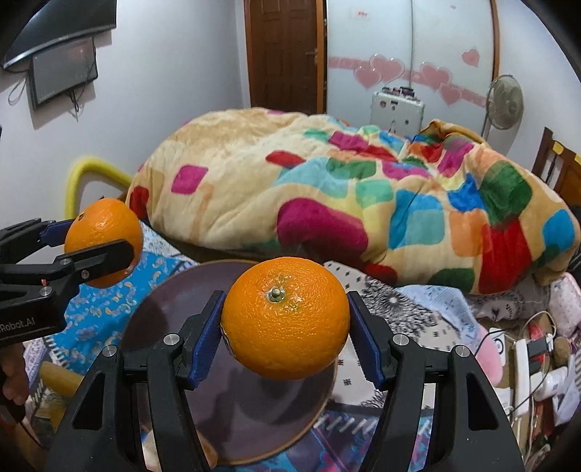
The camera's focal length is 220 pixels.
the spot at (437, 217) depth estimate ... 36.0 cm
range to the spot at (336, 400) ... 13.8 cm
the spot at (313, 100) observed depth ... 206.9 cm
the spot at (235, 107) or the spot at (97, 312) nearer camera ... the spot at (97, 312)
